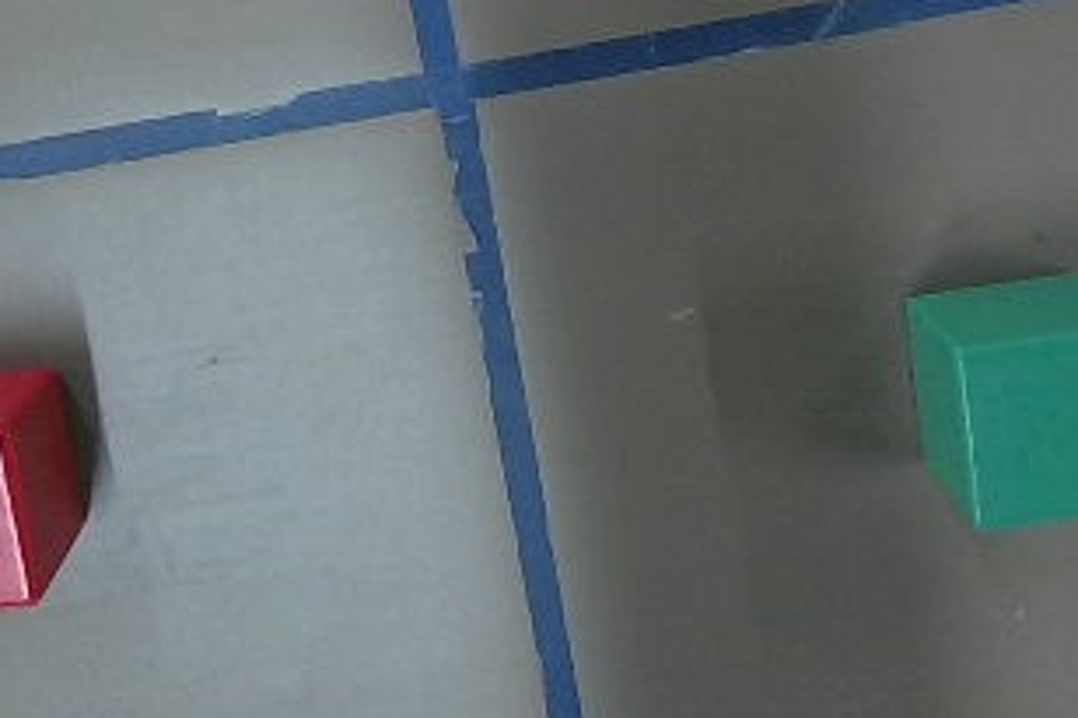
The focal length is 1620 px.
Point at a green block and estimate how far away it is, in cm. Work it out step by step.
Location: (1034, 373)
Opposite edges: (1022, 280), (1056, 519)
Apparent size = sqrt((1056 - 1022)^2 + (519 - 280)^2) = 241 px
Actual size ≈ 6.4 cm
Depth = focal length * actual size / apparent size = 1620 * 6.4 / 241 = 43.0 cm
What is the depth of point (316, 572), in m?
0.463
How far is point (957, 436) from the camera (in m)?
0.411
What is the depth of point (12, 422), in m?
0.412
